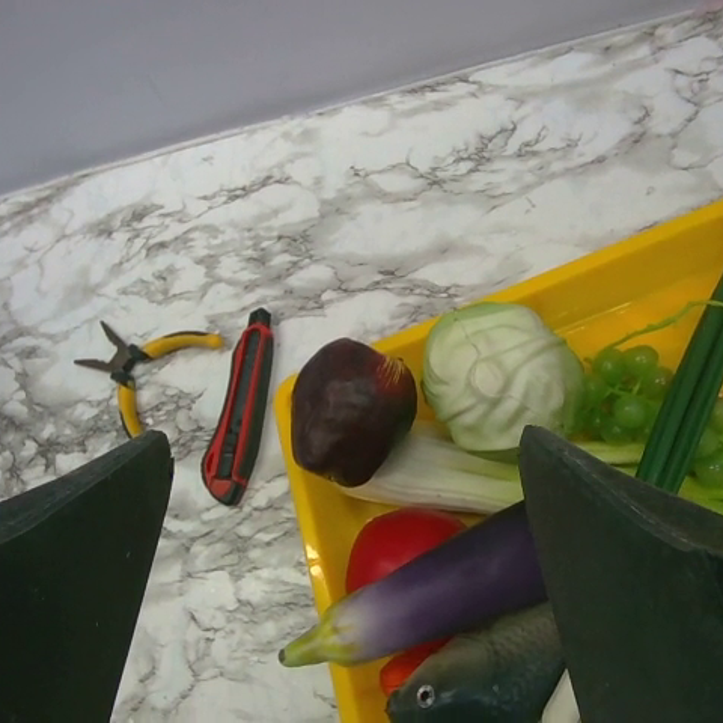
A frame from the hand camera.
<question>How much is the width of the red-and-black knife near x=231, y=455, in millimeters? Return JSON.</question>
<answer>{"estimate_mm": 33}</answer>
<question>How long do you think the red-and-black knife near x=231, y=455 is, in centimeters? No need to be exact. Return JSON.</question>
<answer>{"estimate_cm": 15}</answer>
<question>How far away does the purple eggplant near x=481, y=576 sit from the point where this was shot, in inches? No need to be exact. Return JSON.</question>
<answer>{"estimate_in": 11}</answer>
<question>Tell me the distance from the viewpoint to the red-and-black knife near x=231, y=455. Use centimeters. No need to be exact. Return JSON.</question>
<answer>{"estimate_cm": 45}</answer>
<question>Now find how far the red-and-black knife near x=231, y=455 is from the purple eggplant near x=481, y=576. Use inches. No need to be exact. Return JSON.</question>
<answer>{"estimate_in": 9}</answer>
